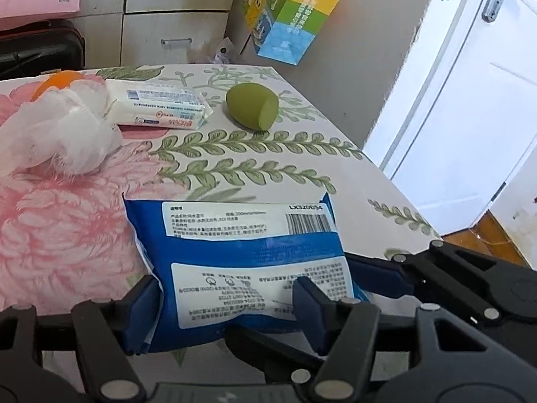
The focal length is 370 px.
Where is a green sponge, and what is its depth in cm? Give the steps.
Location: (251, 103)
Edges: (226, 94), (277, 116)
Size in pixels = √((277 − 226)² + (116 − 94)²) = 56 px
Actual size ≈ 4.9 cm
Depth = focal length × actual size ÷ size in pixels = 370 × 4.9 ÷ 56 = 32.4 cm
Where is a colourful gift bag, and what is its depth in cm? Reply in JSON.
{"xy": [287, 11], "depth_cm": 66.1}
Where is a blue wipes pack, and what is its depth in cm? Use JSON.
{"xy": [224, 262], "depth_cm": 16.1}
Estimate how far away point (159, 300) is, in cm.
14.2
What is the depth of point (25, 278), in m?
0.176
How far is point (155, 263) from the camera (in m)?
0.155
